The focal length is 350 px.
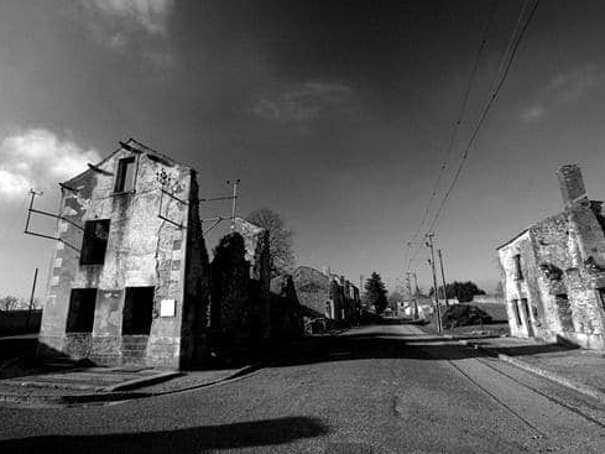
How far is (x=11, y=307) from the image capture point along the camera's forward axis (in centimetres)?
6122

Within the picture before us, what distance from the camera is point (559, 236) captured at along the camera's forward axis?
2005 cm

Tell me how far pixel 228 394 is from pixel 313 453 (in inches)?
168

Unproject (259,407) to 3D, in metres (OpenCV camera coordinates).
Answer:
(-0.86, 3.49, 6.80)

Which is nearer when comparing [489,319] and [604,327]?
[604,327]

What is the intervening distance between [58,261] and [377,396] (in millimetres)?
12294

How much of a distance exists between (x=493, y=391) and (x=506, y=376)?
2694 millimetres

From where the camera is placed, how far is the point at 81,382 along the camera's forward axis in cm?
848

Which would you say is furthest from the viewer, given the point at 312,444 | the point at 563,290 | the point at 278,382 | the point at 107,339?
the point at 563,290

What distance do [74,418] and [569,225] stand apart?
2165 cm

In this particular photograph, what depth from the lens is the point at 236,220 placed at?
23.8 metres

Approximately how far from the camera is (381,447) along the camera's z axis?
4.78 m

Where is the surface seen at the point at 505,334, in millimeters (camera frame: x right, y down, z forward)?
(14588, 7791, 26554)

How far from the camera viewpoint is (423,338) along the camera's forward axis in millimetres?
26765

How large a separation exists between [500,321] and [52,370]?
48.3 m

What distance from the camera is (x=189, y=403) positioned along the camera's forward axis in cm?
715

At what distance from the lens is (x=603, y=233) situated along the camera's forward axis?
17538 millimetres

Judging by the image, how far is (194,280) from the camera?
1254 cm

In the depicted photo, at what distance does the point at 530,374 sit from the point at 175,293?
463 inches

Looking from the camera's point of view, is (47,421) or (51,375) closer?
(47,421)

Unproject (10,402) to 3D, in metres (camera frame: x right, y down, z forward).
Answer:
(-6.02, 3.62, 6.92)

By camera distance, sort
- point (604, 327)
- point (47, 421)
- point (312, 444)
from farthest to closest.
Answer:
point (604, 327) > point (47, 421) > point (312, 444)

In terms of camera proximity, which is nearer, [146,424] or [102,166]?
[146,424]
